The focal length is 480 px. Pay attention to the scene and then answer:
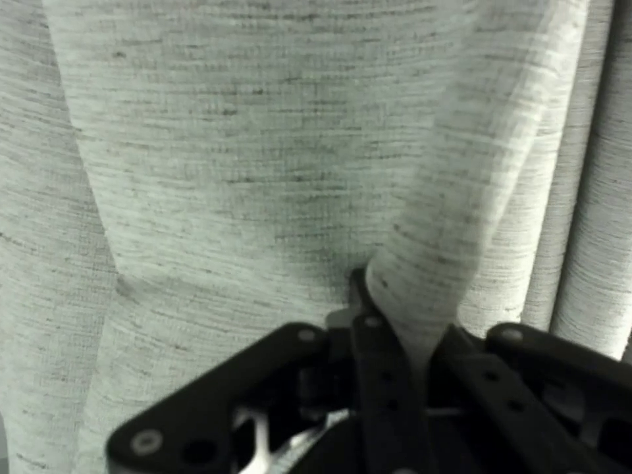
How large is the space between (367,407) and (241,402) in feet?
0.083

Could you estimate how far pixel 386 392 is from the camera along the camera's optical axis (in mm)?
93

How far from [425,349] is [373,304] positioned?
0.026 metres

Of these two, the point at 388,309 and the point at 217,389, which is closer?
the point at 217,389

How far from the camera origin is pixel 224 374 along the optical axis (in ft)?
0.340

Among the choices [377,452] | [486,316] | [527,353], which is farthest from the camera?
[486,316]

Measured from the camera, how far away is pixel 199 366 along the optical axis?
18.9 cm

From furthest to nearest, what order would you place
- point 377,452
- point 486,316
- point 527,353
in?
point 486,316, point 527,353, point 377,452

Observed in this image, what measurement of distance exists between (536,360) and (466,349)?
0.051ft

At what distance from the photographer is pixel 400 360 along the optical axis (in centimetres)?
10.4

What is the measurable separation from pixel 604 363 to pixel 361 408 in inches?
2.41

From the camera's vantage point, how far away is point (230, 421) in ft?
0.303

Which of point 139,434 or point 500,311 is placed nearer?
point 139,434

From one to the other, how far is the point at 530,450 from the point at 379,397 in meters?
0.026

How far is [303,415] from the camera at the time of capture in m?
0.123

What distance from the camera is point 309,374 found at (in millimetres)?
117

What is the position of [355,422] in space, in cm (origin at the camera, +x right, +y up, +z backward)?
(0.8, -3.6, -9.4)

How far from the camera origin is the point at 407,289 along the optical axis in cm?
13.8

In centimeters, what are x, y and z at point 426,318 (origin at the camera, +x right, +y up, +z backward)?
(2.9, -2.2, -13.1)

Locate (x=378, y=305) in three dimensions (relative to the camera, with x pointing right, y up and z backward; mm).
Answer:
(18, -20, -140)

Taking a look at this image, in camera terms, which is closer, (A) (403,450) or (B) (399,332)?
(A) (403,450)

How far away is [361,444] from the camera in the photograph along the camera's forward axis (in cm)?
8.0
